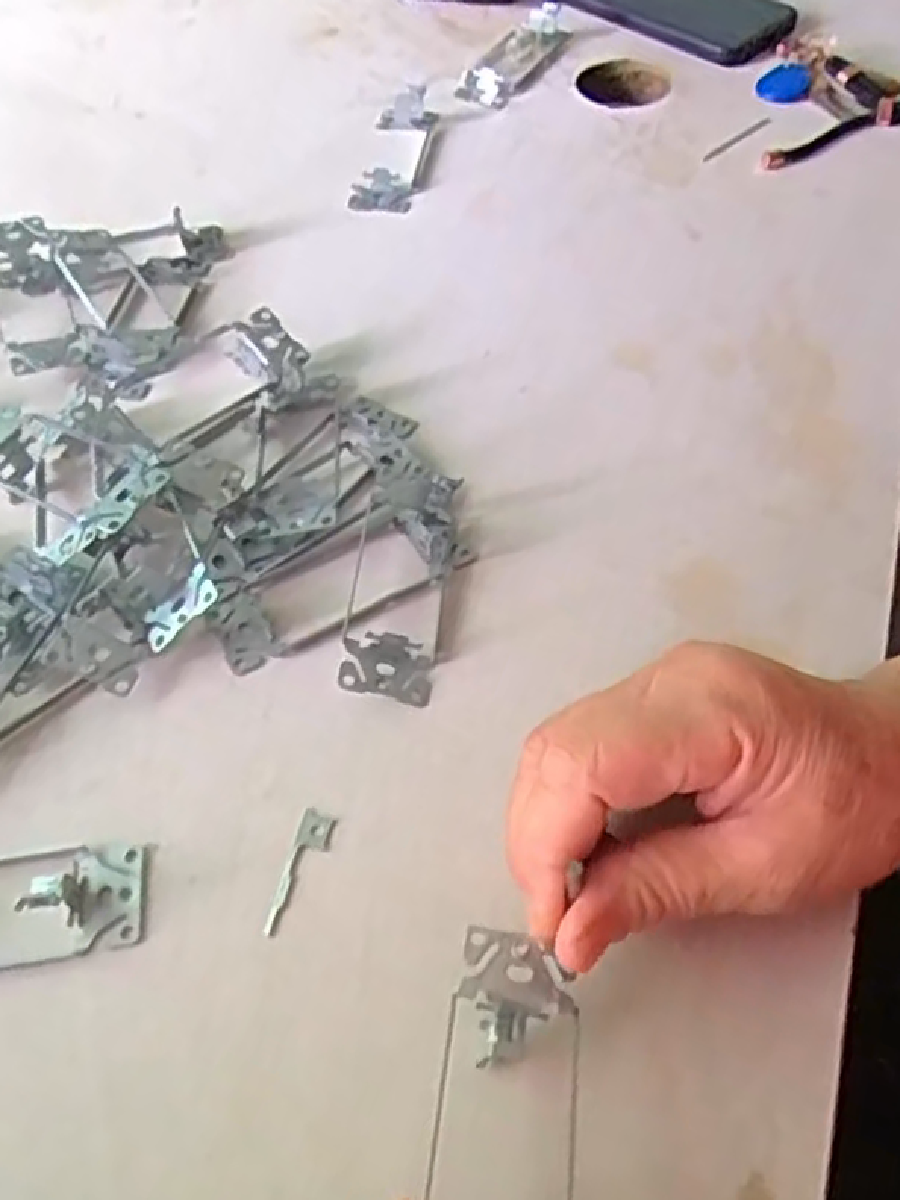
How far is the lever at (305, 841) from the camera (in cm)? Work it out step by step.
Edge pixels: (315, 808), (268, 939)
Physical span ≈ 4.6 cm
Span in the image = √((315 - 268)² + (939 - 808)²) = 139 px
Focal length ≈ 950 px
Distance from the camera = focal length · physical span / span in the image = 950 · 4.6 / 139 = 31.4 cm
